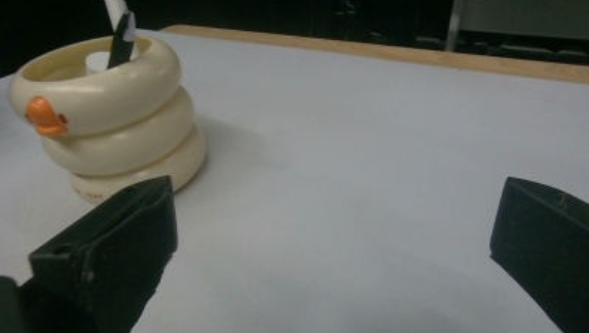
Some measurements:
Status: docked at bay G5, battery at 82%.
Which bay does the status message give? The status message gives bay G5.
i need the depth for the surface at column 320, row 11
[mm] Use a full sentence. From where the picture was taken, the surface at column 320, row 11 is about 1570 millimeters away.
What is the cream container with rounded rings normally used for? Holding pens and other stationery.
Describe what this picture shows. A cream-coloured holder made of stacked rings, with an orange beak on it and a few items inside, stands on a white table between two dark gripper fingers.
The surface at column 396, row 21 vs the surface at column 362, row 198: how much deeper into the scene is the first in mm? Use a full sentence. The surface at column 396, row 21 is farther from the camera than the surface at column 362, row 198 by 1517 millimeters.
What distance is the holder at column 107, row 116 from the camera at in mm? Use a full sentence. Relative to the camera, the holder at column 107, row 116 sits at a depth of 187 millimeters.
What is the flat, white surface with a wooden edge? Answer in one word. Table
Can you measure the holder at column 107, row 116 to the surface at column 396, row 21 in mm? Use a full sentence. The segment joining the holder at column 107, row 116 and the surface at column 396, row 21 has a length of 1849 millimeters.
